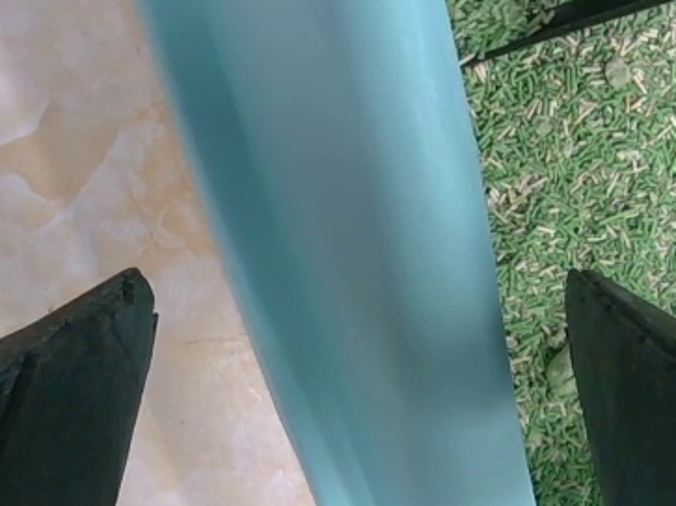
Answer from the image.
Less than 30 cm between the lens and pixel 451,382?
yes

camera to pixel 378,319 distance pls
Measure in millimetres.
131 mm

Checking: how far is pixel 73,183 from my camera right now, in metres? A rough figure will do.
0.25 m

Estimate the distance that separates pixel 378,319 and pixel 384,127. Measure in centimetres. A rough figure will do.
4 cm

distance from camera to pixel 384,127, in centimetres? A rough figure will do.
11 cm

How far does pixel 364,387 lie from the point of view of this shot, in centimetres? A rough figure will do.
15 cm

